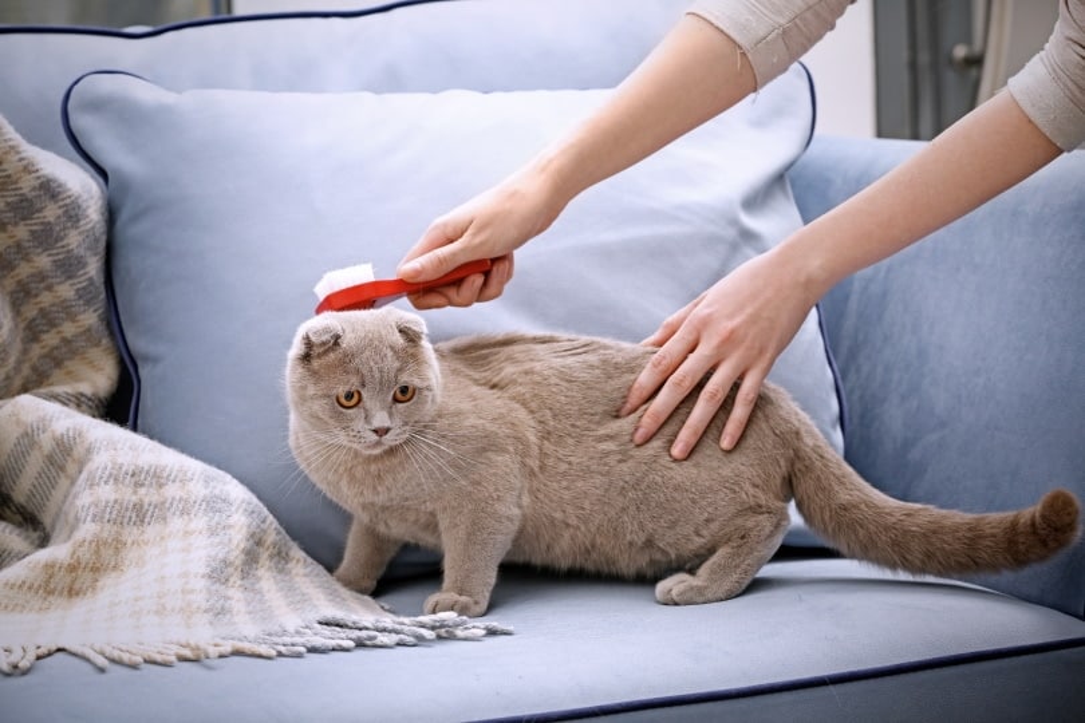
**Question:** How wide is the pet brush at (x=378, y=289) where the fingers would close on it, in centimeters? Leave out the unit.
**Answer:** 3.4

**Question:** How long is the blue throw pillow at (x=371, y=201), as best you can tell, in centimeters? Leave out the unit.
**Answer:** 59.3

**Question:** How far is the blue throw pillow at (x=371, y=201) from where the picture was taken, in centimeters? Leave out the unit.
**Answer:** 153.3

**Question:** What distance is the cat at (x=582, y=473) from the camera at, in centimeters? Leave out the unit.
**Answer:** 147.3

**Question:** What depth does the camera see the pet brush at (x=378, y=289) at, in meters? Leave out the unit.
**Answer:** 1.433

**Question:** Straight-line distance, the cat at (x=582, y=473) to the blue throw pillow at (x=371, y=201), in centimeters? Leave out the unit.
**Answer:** 29.7

